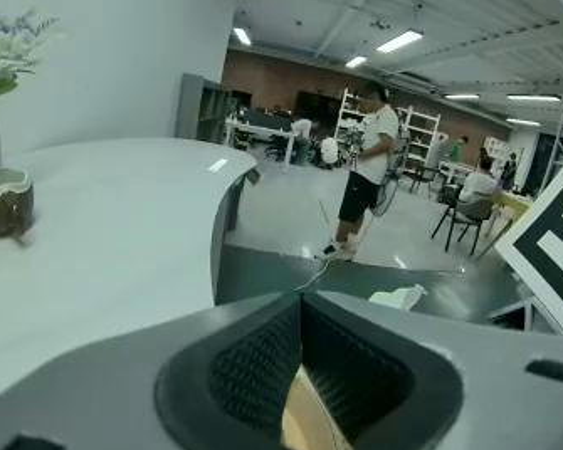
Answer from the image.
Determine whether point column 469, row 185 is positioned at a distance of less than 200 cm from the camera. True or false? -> false
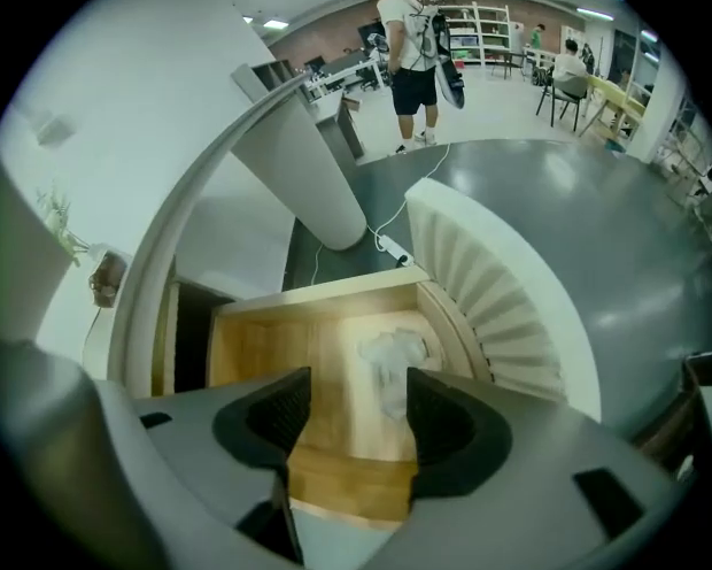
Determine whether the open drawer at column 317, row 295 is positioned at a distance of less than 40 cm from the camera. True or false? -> true
